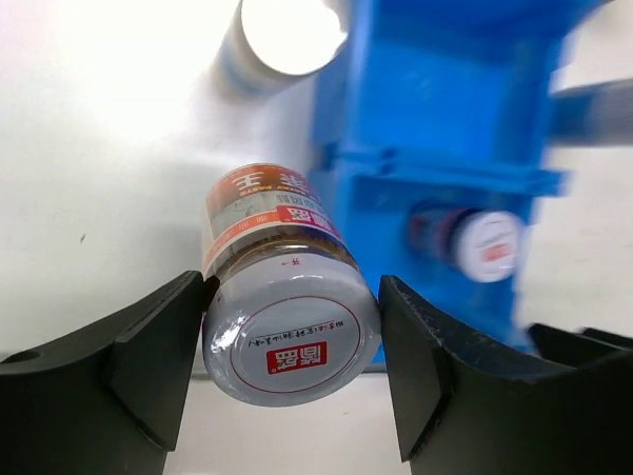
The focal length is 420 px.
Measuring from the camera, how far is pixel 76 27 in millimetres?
306

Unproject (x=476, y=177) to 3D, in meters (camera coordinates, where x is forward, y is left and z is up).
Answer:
(0.316, -0.122, 0.046)

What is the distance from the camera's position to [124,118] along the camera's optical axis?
328 mm

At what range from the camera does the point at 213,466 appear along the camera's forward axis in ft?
1.334

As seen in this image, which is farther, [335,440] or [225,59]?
[335,440]

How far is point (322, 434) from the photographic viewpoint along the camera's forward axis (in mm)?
442

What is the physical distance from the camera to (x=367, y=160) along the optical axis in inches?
11.22

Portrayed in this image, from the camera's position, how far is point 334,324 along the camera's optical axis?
134 mm

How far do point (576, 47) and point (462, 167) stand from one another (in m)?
0.287

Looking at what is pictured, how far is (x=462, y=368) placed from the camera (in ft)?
0.227

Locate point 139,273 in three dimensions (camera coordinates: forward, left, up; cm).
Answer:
(35.4, 15.4, -3.1)

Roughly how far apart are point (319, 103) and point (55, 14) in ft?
0.692

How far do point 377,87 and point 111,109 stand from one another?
9.28 inches

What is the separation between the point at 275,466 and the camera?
0.430m

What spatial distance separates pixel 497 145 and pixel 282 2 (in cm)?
30.6

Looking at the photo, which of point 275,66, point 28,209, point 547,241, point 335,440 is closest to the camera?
point 275,66

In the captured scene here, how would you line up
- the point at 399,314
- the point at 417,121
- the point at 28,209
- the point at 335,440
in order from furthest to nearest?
the point at 335,440 > the point at 417,121 > the point at 28,209 > the point at 399,314

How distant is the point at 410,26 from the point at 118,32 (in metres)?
0.258

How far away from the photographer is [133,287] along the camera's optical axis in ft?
1.163

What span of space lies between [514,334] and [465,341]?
1.177 ft

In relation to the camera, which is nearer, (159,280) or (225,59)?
(225,59)

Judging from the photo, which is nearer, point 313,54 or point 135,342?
point 135,342

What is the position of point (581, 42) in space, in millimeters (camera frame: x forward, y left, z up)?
(465, -297, 218)
